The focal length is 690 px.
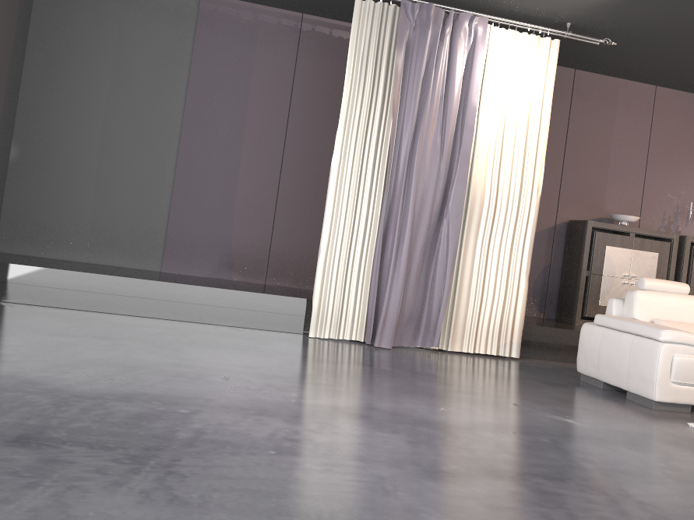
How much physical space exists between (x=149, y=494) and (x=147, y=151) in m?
4.92

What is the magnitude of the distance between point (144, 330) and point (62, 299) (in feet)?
3.14

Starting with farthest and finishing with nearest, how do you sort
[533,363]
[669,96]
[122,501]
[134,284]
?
[669,96]
[533,363]
[134,284]
[122,501]

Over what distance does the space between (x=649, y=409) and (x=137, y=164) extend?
4.73 meters

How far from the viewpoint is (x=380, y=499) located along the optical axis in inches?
88.7

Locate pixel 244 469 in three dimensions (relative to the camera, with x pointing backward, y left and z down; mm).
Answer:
(-2343, 342, 701)

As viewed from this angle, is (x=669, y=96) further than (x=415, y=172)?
Yes

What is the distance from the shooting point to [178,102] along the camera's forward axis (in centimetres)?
648

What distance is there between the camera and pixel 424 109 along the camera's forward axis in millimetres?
5627

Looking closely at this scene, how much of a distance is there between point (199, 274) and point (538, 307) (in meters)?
3.57

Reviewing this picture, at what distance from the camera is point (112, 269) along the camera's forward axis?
600 cm

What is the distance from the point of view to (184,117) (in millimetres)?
6483

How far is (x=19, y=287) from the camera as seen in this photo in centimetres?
530

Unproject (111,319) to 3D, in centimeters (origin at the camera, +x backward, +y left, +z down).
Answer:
(-516, 176, 45)

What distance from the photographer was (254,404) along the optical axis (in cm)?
324

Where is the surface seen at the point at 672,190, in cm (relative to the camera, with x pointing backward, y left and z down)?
(-772, -362, -78)

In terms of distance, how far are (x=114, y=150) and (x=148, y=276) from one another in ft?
4.57

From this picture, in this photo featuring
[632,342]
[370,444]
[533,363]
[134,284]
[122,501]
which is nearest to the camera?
[122,501]

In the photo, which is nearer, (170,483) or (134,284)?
(170,483)

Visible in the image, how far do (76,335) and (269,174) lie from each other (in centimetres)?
286

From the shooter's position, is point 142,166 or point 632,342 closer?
point 632,342

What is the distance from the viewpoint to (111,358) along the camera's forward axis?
3.79 metres

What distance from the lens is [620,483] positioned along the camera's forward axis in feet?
9.26
